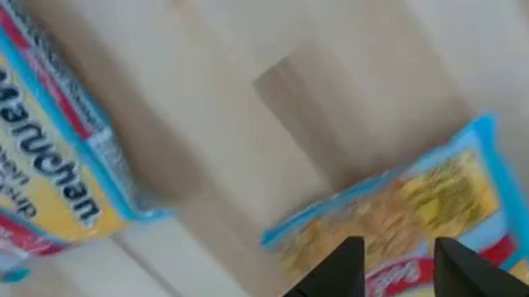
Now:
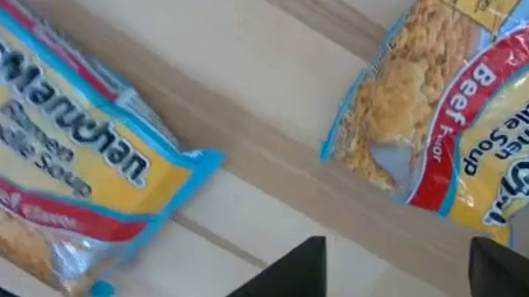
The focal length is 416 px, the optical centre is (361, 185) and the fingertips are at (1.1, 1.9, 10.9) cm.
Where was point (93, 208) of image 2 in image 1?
[32, 228]
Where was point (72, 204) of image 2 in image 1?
[11, 218]
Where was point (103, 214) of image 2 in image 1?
[40, 235]
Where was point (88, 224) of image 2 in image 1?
[22, 238]
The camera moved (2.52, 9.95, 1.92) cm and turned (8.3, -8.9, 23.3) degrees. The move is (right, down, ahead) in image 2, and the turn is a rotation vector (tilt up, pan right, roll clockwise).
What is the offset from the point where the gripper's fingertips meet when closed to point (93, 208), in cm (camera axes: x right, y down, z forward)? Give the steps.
Match in image 1: (32, 228)
Lens distortion: small
With the camera's turn undone = (32, 228) rotated by (-8.3, 8.9, -23.3) degrees = (164, 391)
Parallax in y = 391 - 208 = 183 px
Pixels from centre = 391 - 185 = 206 px
Depth = (focal length × move down - pixels from centre × move ahead) / parallax = (416 × 9.95 - 206 × 1.92) / 183 = (4139.2 - 395.52) / 183 = 3743.68 / 183 = 20.5 cm
Right of the camera ≈ -13.4 cm
Down from the camera ≈ 1.2 cm
Offset = (right, down, depth) - fingertips = (-13.4, 1.2, 20.5) - (1.1, 1.9, 10.9) = (-14.5, -0.7, 9.6) cm
Is that point where the fingertips would close? no
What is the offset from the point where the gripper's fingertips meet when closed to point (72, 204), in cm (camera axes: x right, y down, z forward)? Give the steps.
Match in image 1: (11, 218)
Lens distortion: small
With the camera's turn undone = (11, 218) rotated by (-8.3, 8.9, -23.3) degrees = (145, 388)
Parallax in y = 388 - 204 = 184 px
Pixels from centre = 388 - 185 = 203 px
Depth = (focal length × move down - pixels from centre × move ahead) / parallax = (416 × 9.95 - 203 × 1.92) / 184 = (4139.2 - 389.76) / 184 = 3749.44 / 184 = 20.4 cm
Right of the camera ≈ -14.4 cm
Down from the camera ≈ 1.0 cm
Offset = (right, down, depth) - fingertips = (-14.4, 1.0, 20.4) - (1.1, 1.9, 10.9) = (-15.5, -0.9, 9.5) cm
Is that point where the fingertips would close? no
